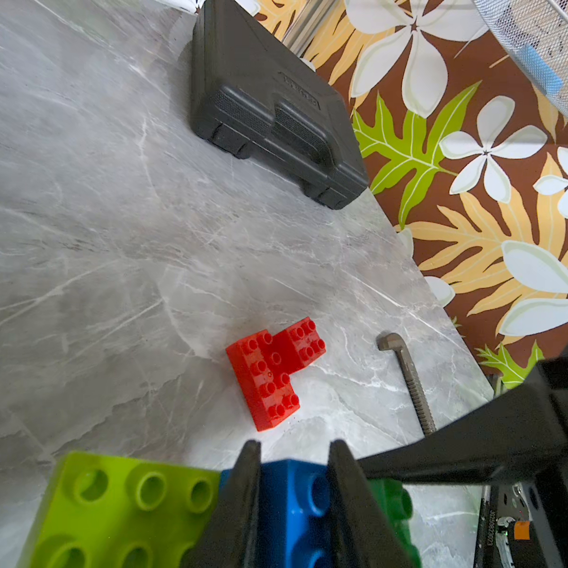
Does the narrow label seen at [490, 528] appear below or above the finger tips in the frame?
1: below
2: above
1: below
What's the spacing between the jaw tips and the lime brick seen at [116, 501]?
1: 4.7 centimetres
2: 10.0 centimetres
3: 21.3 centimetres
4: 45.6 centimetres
1: 4.7 centimetres
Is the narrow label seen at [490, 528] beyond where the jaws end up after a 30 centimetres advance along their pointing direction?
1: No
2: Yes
1: No
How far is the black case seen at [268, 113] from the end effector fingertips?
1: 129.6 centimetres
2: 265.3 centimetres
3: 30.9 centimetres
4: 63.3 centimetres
3: 30.9 centimetres
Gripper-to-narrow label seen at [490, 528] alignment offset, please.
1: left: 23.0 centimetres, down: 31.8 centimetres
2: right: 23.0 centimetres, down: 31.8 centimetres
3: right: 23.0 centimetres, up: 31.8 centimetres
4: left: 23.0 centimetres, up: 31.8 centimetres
2: right: 23.0 centimetres, down: 31.8 centimetres
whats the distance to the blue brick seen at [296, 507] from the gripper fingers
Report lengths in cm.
1.6 centimetres.
